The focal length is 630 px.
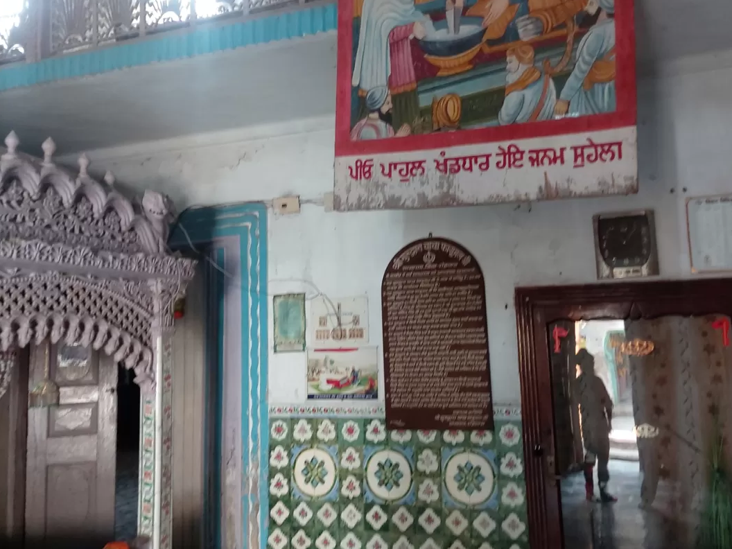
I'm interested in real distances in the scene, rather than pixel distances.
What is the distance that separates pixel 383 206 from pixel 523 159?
22.0 inches

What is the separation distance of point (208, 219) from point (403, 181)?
173 centimetres

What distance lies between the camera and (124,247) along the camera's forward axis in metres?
2.85

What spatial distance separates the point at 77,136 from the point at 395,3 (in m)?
2.38

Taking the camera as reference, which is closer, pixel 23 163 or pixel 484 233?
pixel 23 163

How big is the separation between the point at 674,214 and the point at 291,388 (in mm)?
2138

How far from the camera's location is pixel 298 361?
3471 millimetres

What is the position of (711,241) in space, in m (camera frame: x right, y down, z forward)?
(1.55, -0.15, 2.73)

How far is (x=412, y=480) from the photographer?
3.17 m

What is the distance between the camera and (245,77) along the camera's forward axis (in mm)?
3042

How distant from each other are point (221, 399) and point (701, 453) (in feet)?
8.14

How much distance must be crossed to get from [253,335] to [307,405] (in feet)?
1.67

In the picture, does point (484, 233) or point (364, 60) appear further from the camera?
point (484, 233)

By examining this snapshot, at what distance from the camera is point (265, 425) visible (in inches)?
138

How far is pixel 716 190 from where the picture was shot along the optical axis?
2.75 m

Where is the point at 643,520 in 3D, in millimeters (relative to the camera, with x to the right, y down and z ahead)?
(1268, 1125, 2826)

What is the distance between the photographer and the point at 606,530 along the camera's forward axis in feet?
9.44

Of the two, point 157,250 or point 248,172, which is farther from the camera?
point 248,172

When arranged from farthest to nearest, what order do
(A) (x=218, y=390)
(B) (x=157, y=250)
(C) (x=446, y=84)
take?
1. (A) (x=218, y=390)
2. (B) (x=157, y=250)
3. (C) (x=446, y=84)

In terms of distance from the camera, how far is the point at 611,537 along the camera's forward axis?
2870mm

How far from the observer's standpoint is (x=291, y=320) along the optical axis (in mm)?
3504

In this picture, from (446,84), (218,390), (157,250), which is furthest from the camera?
(218,390)

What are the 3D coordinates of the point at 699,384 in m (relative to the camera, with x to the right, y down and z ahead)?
(1.51, 0.50, 2.77)
